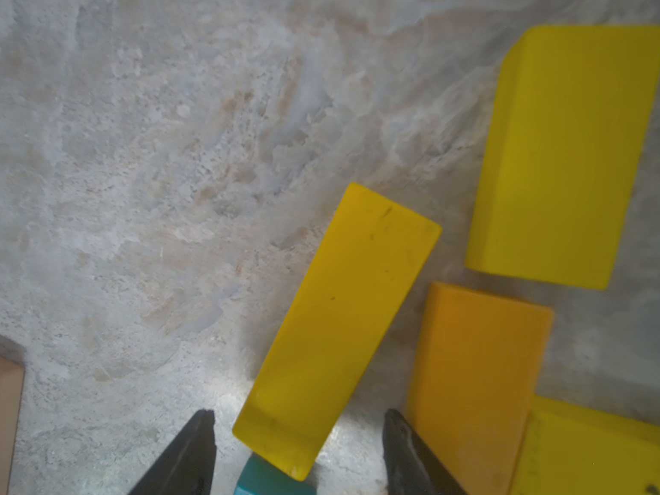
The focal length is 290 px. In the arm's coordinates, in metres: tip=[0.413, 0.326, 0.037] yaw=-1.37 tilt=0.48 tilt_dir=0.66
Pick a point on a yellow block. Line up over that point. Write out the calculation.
Yellow block: at (341, 323)
Where the gripper would land: (297, 421)
Gap right in the image ≈ 0.015 m
Gap up in the image ≈ 0.032 m
Image right, in the arm's axes = (cos(yaw), sin(yaw)) = (cos(-1.37), sin(-1.37)) = (0.199, -0.980)
Image up, in the arm's axes = (-sin(yaw), cos(yaw)) = (0.980, 0.199)
Move = gap right · image right + gap up · image up = 0.015 · (0.199, -0.980) + 0.032 · (0.980, 0.199) = (0.034, -0.008) m
Goal = tip + move = (0.413, 0.326) + (0.034, -0.008) = (0.447, 0.318) m
Distance to move = √(0.034² + (-0.008)²) = 0.035 m
Lined up to begin with (within 0.02 m)? 0.035 ≥ 0.02, so no
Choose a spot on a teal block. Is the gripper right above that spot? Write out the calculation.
Teal block: at (270, 481)
Where the gripper would land: (297, 421)
Gap right in the image ≈ -0.012 m
Gap up in the image ≈ -0.029 m
Image right, in the arm's axes = (cos(yaw), sin(yaw)) = (cos(-1.37), sin(-1.37)) = (0.199, -0.980)
Image up, in the arm's axes = (-sin(yaw), cos(yaw)) = (0.980, 0.199)
Move = gap right · image right + gap up · image up = -0.012 · (0.199, -0.980) + (-0.029) · (0.980, 0.199) = (-0.031, 0.006) m
Goal = tip + move = (0.413, 0.326) + (-0.031, 0.006) = (0.382, 0.332) m
Distance to move = √((-0.031)² + 0.006²) = 0.032 m
Lined up (within 0.02 m)? 0.032 ≥ 0.02, so no
